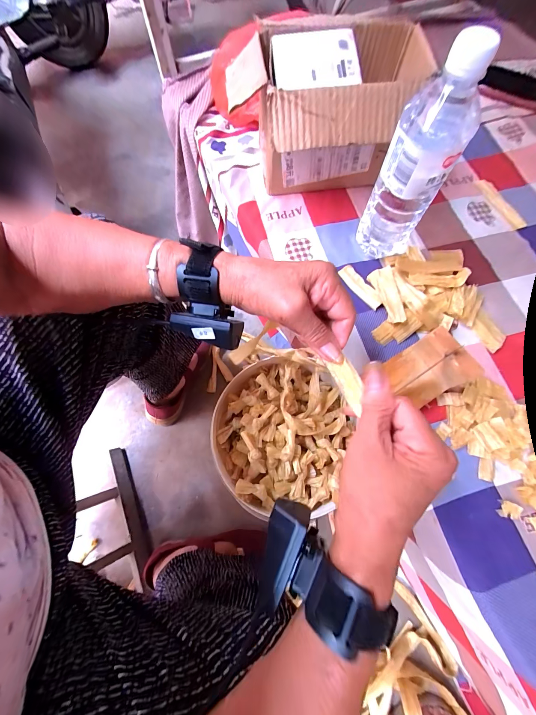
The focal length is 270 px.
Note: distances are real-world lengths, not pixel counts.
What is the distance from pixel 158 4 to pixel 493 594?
92.5 centimetres

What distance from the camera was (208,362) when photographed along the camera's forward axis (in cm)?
68.4

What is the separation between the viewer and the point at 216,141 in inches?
18.68

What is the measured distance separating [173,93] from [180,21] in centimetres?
114.5

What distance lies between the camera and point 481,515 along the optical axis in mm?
281

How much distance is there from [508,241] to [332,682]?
54.0 centimetres

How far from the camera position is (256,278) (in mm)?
219

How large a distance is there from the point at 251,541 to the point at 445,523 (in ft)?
1.29

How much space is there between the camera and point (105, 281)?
0.758 ft

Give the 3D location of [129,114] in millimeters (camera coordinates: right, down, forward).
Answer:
(-512, -900, 1009)

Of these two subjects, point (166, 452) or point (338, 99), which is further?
point (166, 452)

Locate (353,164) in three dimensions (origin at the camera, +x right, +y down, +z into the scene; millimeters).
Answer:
(126, -285, 401)

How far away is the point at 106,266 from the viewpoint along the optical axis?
226mm

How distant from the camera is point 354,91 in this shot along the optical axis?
307 mm

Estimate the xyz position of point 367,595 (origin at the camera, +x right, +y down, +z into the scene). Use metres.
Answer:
(0.058, 0.139, 0.159)

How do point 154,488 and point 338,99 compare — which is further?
point 154,488

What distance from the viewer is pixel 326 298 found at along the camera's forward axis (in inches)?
8.95

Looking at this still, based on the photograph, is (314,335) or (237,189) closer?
(314,335)

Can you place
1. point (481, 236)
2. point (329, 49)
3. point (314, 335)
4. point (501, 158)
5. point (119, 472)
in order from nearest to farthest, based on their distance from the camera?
point (314, 335) → point (329, 49) → point (481, 236) → point (501, 158) → point (119, 472)

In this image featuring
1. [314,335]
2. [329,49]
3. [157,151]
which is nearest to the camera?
[314,335]

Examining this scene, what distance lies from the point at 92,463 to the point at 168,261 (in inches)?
23.89

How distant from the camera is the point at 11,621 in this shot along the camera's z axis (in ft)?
0.56

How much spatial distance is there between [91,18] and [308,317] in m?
1.55
